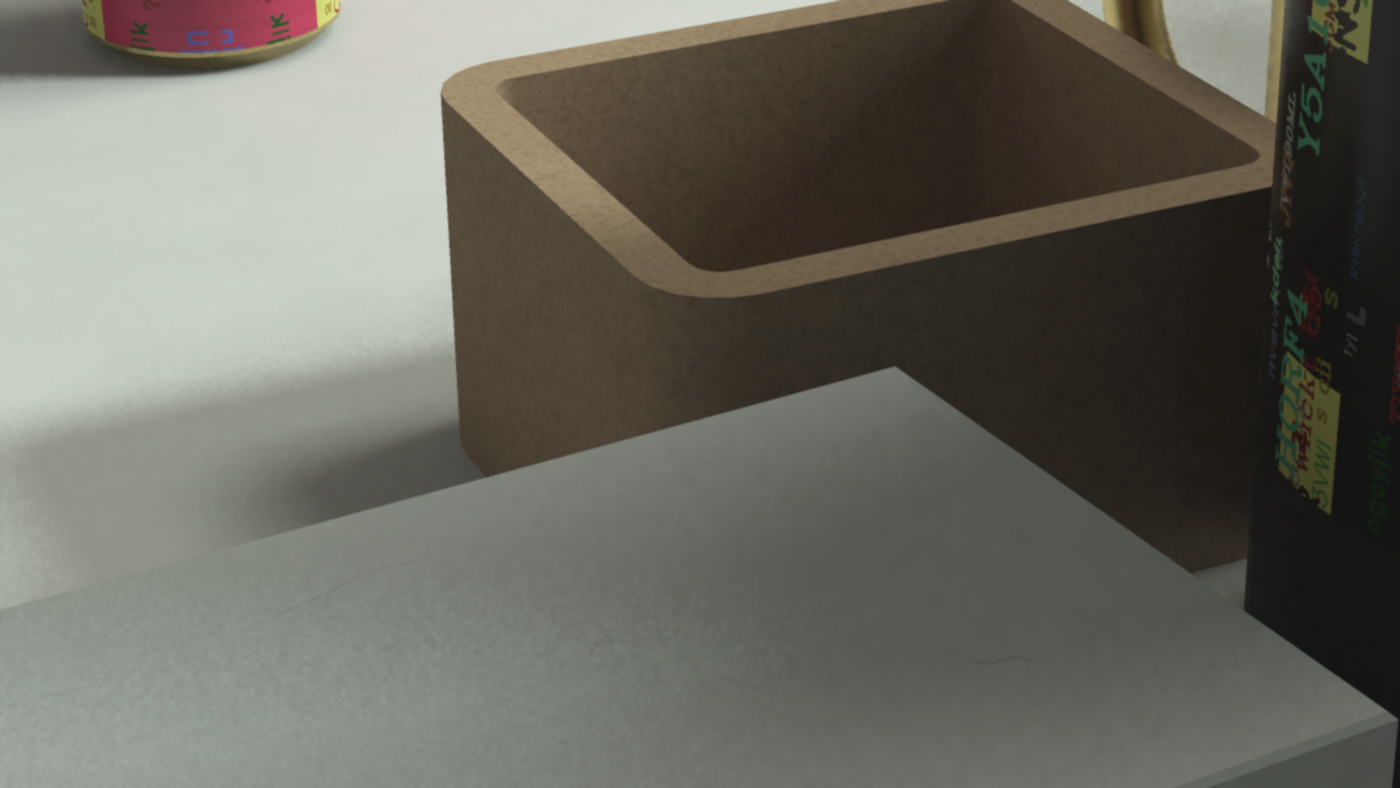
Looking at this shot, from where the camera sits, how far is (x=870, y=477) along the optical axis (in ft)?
1.222

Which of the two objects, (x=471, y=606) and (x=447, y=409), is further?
(x=447, y=409)

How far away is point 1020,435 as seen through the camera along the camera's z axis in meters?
0.434

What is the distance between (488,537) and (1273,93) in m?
0.185

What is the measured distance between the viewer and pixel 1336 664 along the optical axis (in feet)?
1.298

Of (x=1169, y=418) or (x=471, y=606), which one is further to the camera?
(x=1169, y=418)

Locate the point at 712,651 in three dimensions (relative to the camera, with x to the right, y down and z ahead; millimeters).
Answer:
(1, 27, 339)

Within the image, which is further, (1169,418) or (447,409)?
(447,409)

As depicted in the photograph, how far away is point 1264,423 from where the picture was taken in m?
0.405

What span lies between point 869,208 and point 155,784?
0.222 meters

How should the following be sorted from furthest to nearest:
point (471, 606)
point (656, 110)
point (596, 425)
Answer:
point (656, 110) > point (596, 425) > point (471, 606)

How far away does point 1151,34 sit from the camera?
0.531m

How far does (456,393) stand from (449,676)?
0.180 meters

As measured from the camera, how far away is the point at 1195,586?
1.145 feet

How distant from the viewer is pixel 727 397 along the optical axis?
412mm

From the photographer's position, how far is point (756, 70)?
1.617 feet

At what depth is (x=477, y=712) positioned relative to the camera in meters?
0.329

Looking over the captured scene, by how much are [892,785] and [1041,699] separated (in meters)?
0.022

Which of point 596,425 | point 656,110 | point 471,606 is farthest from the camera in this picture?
point 656,110

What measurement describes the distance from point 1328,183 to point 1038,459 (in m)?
0.075

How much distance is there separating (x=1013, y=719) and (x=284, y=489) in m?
0.185

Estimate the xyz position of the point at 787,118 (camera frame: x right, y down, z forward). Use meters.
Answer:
(0.014, -0.043, 0.499)

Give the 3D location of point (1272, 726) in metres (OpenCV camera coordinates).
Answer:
(0.058, 0.034, 0.324)
